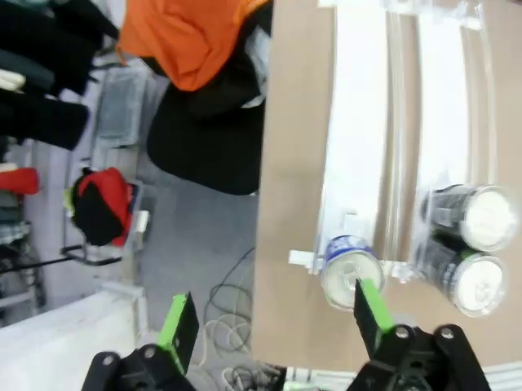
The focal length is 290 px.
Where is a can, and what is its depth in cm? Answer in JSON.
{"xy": [351, 260], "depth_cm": 22.5}
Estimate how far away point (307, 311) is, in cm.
38.0
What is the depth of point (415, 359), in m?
0.09
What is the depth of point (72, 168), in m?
1.62
